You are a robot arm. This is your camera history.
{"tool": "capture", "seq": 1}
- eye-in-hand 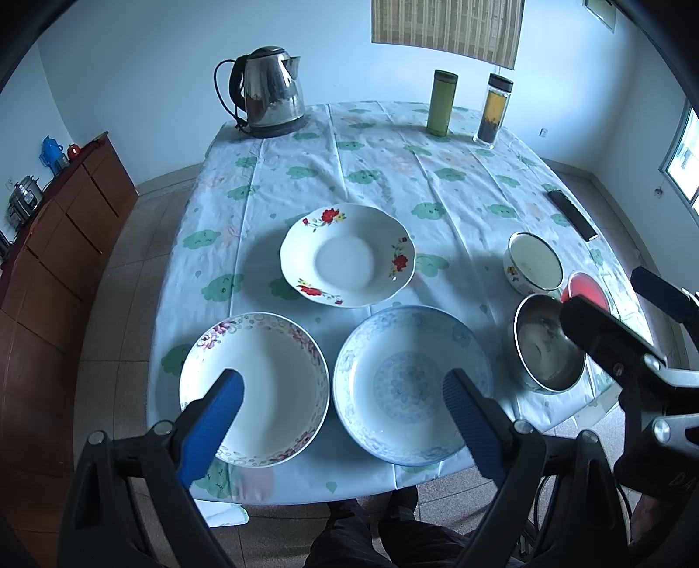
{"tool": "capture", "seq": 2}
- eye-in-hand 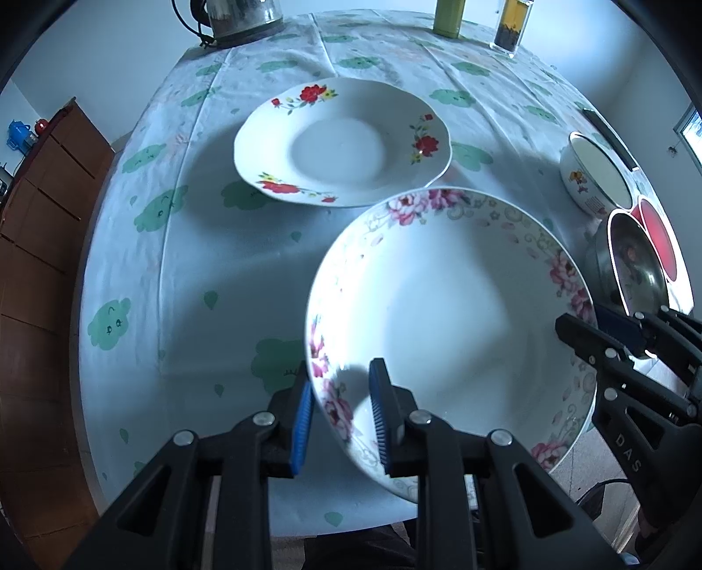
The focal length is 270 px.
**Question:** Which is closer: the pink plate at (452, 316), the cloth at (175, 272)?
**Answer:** pink plate

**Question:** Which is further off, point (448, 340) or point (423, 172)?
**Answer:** point (423, 172)

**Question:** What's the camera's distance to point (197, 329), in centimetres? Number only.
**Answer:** 17.2

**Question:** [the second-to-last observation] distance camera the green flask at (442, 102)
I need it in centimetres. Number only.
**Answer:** 50.5

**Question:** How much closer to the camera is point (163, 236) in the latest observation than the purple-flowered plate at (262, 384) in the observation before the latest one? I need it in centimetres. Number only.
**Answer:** 9.4

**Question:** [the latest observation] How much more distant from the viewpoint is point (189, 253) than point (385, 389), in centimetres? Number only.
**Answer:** 9.3

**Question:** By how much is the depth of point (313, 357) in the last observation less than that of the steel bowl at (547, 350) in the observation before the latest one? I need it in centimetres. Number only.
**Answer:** 16.4

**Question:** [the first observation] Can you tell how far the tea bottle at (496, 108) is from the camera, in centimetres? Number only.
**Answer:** 47.3

